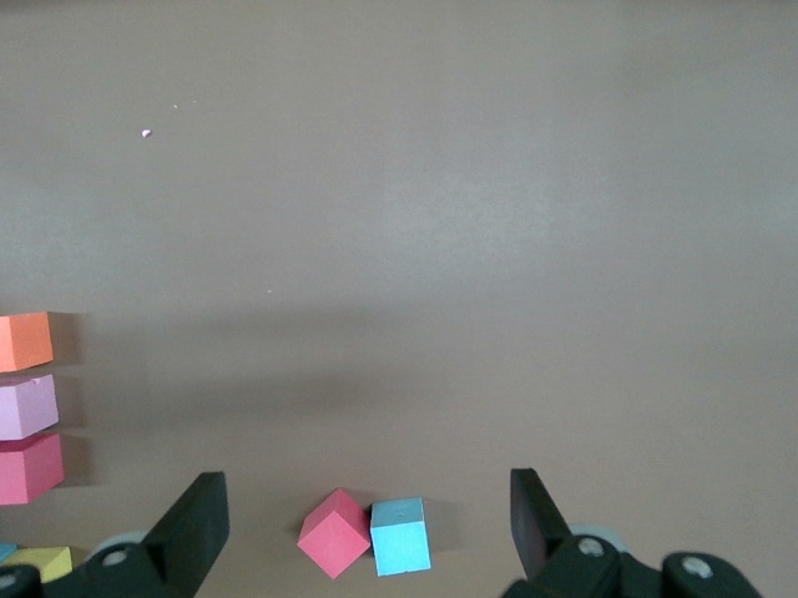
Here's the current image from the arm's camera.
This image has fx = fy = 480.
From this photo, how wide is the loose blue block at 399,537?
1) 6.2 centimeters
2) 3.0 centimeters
1

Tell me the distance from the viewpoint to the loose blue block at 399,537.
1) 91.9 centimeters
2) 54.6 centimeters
2

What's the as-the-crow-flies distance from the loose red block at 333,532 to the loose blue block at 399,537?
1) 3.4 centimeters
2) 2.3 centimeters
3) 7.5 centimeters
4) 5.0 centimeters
3

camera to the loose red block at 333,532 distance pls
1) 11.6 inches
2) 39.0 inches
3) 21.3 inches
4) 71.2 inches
3

